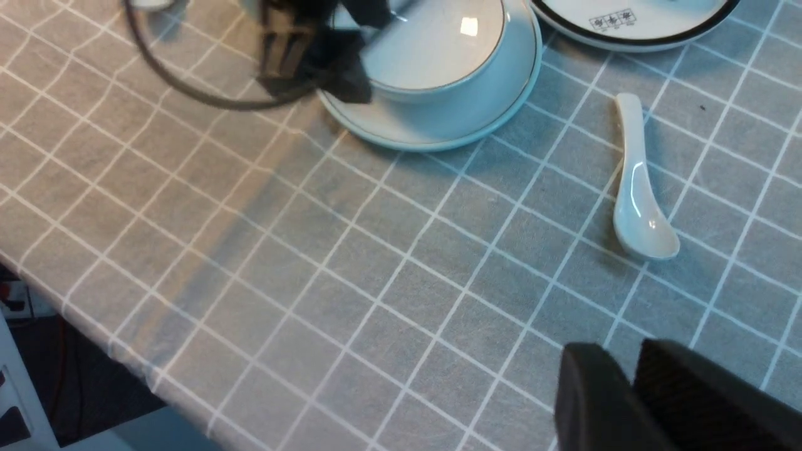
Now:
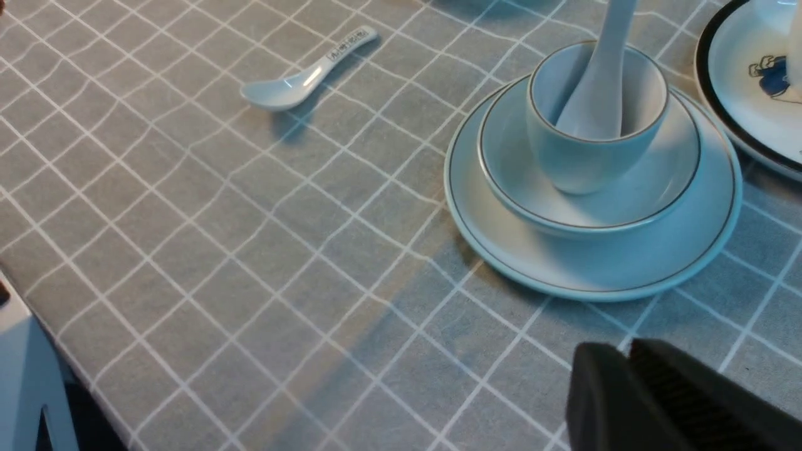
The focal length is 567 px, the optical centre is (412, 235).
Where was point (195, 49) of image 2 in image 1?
out of view
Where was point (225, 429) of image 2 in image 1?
[144, 285]
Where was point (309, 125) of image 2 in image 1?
[184, 22]
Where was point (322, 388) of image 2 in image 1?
[222, 243]
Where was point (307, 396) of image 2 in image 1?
[211, 251]
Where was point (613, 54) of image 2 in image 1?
out of view
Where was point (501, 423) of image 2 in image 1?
[367, 250]
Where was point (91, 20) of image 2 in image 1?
out of view
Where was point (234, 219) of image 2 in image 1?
[124, 114]
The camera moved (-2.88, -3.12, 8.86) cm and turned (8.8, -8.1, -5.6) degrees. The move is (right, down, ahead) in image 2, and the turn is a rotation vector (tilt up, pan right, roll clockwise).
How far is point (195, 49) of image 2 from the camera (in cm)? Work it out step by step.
Same point in image 1: out of view, so can't triangulate
Depth ≈ 51.1 cm
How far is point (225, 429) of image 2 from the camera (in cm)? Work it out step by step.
Same point in image 1: (144, 285)
Lens distortion: small
Without the rotation = (144, 285) rotated by (-8.8, 8.1, 5.6) degrees = (224, 347)
Parallax in y = 347 - 429 = -82 px
Pixels from centre = 347 - 235 = 112 px
Depth = (focal length × move down - pixels from centre × move ahead) / parallax = (567 × (-3.12) - 112 × 8.86) / (-82) = (-1769.04 - 992.32) / (-82) = -2761.36 / (-82) = 33.7 cm
